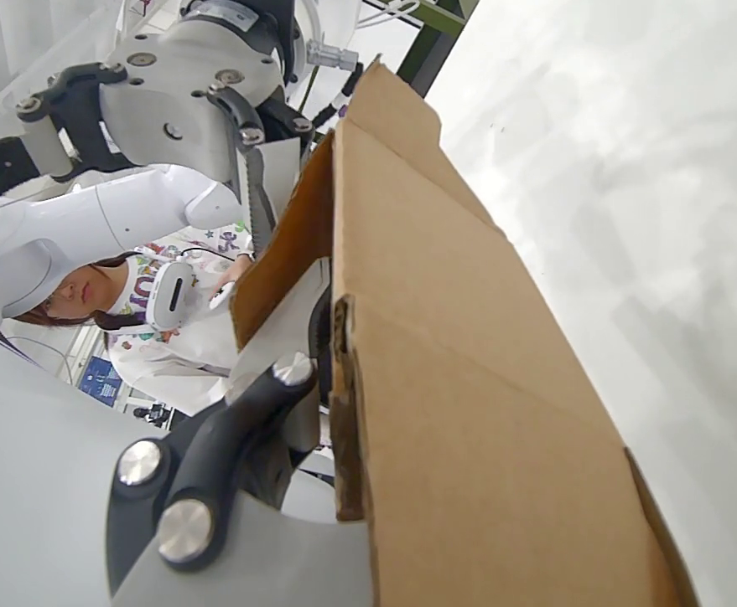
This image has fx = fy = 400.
Distance of the spot at [121, 230] relative to the carton seen at [468, 351]? Use centimetres.
52.4 centimetres.
distance camera the carton seen at [468, 351]
Use centimetres.
7.5 centimetres.
From the camera's point of view, which is nearer: the spot at [171, 495] or the spot at [666, 30]?
The spot at [171, 495].
Determine whether the spot at [614, 411] or the spot at [200, 17] is closer to the camera.
The spot at [200, 17].
